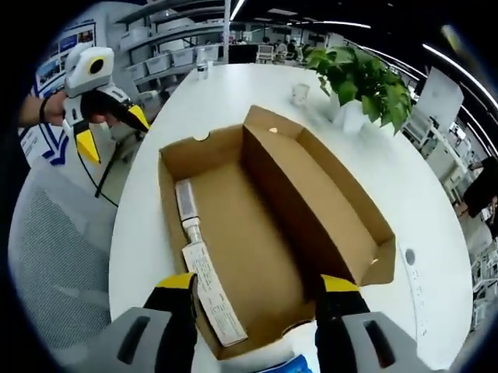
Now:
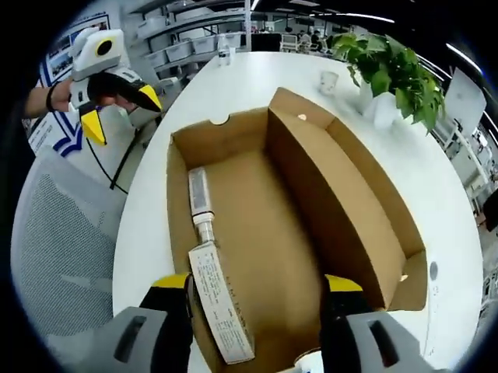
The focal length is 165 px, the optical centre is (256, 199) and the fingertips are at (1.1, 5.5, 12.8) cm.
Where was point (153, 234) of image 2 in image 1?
[146, 241]
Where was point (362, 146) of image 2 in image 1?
[329, 152]
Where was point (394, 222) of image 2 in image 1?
[361, 215]
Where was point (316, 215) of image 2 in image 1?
[289, 215]
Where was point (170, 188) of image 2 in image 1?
[163, 199]
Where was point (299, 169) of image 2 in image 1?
[271, 177]
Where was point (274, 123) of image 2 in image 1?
[248, 138]
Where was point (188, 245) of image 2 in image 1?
[181, 244]
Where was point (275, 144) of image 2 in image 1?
[251, 157]
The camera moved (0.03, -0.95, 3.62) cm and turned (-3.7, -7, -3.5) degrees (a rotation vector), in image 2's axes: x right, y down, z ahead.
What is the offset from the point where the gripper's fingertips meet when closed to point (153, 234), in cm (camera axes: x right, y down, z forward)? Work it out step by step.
Same point in image 1: (146, 241)
Lens distortion: too large to triangulate
Depth ~ 21.5 cm
Right of the camera ~ -15.9 cm
Down from the camera ~ 5.3 cm
Offset = (right, down, depth) - fingertips = (-15.9, 5.3, 21.5) - (1.1, 5.5, 12.8) = (-17.0, -0.2, 8.7) cm
Between the fingers? no
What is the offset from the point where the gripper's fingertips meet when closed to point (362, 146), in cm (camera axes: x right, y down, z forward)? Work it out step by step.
Same point in image 1: (329, 152)
Lens distortion: too large to triangulate
Depth ~ 24.0 cm
Right of the camera ~ 18.9 cm
Down from the camera ~ -9.6 cm
Offset = (right, down, depth) - fingertips = (18.9, -9.6, 24.0) - (1.1, 5.5, 12.8) = (17.8, -15.1, 11.2) cm
Between the fingers? no
